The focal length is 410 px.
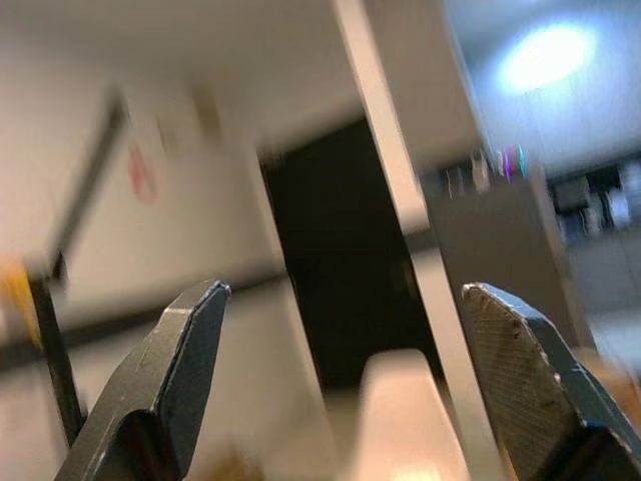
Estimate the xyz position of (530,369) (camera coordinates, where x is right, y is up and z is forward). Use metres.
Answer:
(0.040, -0.025, 0.078)

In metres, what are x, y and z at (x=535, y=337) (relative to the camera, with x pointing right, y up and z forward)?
(0.041, -0.019, 0.079)

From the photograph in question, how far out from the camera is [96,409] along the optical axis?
67 millimetres

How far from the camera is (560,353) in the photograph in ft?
0.245

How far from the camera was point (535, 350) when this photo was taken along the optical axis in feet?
0.254

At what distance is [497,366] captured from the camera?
9.1 centimetres

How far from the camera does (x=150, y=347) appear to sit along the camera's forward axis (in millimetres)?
77

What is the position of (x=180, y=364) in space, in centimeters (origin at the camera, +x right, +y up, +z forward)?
(-2.6, -2.3, 7.5)

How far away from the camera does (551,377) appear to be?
72mm

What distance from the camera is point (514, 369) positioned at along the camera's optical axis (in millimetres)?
84

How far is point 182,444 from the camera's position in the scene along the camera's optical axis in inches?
2.92

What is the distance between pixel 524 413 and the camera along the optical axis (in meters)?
0.079
